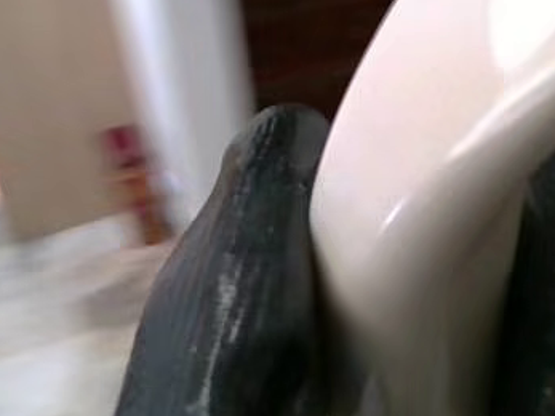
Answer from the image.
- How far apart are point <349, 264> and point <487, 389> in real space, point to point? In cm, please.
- 2.1 cm
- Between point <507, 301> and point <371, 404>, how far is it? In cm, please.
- 1.8 cm
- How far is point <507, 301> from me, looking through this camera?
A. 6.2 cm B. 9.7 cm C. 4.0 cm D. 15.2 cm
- A
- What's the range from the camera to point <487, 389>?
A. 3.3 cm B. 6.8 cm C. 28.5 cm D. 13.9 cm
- B
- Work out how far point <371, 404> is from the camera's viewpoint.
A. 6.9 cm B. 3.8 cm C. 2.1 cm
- A
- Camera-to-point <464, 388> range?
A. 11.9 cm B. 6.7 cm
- B
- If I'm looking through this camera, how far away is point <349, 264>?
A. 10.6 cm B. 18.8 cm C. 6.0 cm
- C
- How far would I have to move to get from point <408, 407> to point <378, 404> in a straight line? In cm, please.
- 0.3 cm
